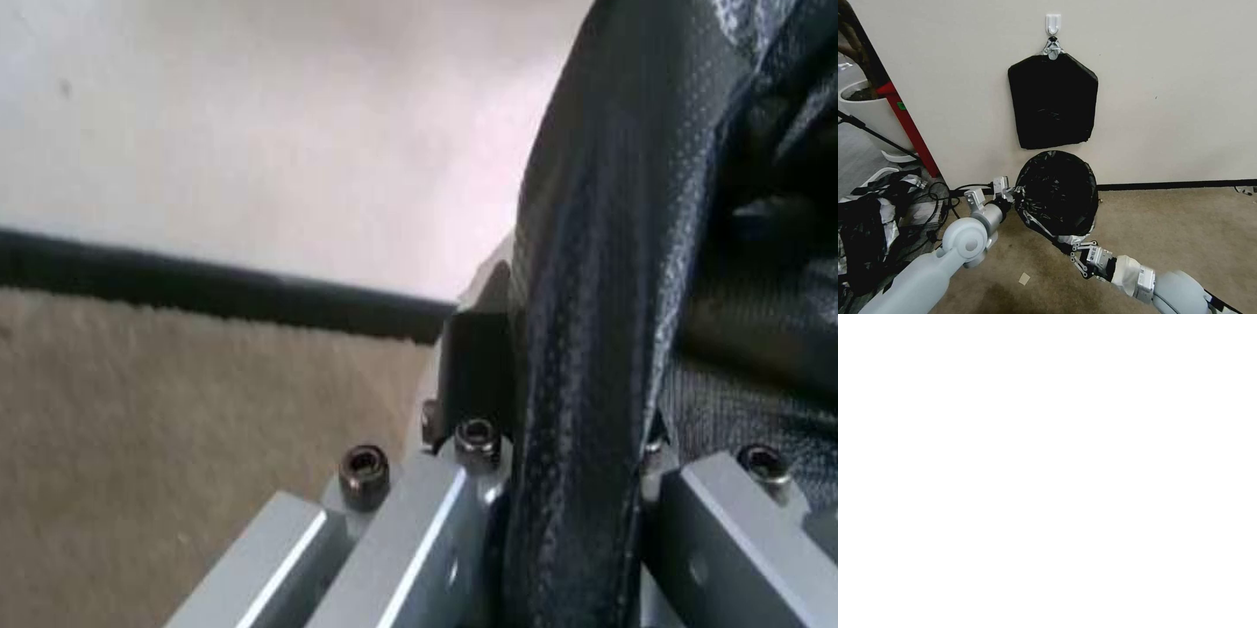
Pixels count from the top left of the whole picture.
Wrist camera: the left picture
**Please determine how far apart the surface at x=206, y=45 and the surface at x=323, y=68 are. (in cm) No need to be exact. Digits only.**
7

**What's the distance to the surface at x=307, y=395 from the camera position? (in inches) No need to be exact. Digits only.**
22

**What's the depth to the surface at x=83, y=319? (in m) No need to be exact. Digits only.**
0.50

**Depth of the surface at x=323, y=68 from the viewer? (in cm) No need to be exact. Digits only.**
40

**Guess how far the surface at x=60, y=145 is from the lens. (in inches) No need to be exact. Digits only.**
16

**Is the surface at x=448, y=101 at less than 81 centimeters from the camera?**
Yes.

